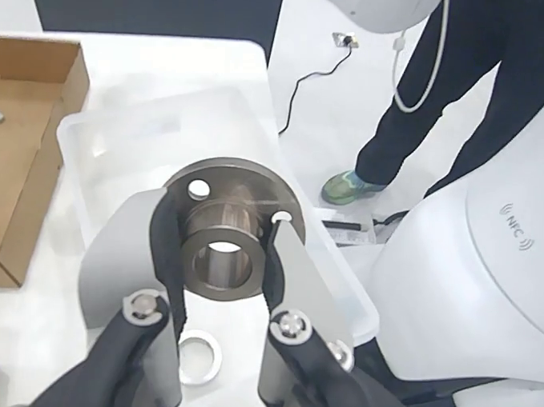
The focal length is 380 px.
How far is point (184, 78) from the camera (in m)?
0.569
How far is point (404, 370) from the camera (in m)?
0.396
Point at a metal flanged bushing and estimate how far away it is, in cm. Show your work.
Location: (227, 201)
Opposite edges: (226, 157), (252, 295)
Size in the image = sqrt((252 - 226)^2 + (295 - 157)^2) = 140 px
True size ≈ 4.9 cm
Distance = focal length * true size / size in the image = 380 * 4.9 / 140 = 13.3 cm
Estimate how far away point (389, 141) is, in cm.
119.5
